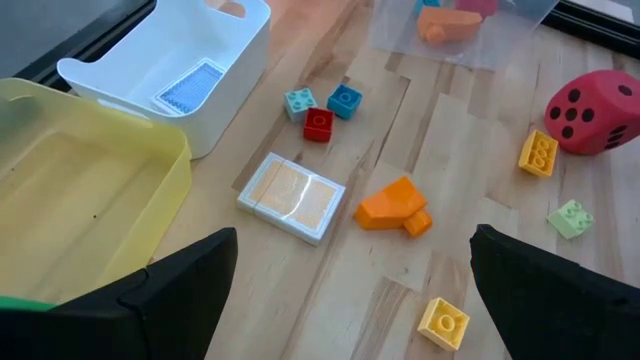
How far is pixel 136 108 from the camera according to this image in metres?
0.28

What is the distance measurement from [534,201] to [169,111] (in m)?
0.43

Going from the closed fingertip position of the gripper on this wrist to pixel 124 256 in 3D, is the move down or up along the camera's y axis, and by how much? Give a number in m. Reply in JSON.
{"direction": "down", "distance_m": 0.037}

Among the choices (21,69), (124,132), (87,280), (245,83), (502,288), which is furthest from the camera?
(21,69)

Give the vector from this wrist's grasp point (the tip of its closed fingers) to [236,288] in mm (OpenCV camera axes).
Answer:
(-88, 76, 183)

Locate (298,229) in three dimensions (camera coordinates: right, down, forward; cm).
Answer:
(-2.3, 4.4, 31.0)

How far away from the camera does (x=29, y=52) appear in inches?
58.70

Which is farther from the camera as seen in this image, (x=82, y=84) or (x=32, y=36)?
(x=32, y=36)

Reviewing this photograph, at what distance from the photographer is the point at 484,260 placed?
9.6 cm

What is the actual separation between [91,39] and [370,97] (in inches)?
13.97

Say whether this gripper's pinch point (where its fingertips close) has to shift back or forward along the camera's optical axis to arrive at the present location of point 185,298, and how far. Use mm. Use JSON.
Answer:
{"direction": "back", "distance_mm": 35}

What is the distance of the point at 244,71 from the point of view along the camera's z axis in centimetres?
35.7

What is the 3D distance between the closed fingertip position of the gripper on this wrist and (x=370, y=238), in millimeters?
232

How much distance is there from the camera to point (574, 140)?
413 millimetres

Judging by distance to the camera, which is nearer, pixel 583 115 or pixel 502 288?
pixel 502 288

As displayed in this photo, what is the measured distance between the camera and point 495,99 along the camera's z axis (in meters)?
0.47

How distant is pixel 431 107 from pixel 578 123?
18.2cm

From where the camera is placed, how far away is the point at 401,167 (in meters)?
0.39

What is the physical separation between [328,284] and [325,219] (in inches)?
2.42

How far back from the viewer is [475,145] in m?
0.42

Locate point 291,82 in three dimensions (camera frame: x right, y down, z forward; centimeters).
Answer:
(-4.1, -13.3, 42.7)

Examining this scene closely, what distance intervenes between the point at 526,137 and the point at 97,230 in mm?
518

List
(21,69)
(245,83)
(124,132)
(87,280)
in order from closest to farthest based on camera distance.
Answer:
(87,280) < (124,132) < (245,83) < (21,69)

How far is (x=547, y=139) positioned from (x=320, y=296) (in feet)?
1.16

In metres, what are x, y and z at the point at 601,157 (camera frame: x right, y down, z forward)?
(0.383, -0.036, 0.439)

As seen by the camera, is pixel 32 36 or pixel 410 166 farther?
pixel 32 36

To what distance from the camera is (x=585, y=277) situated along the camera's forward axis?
6.9 cm
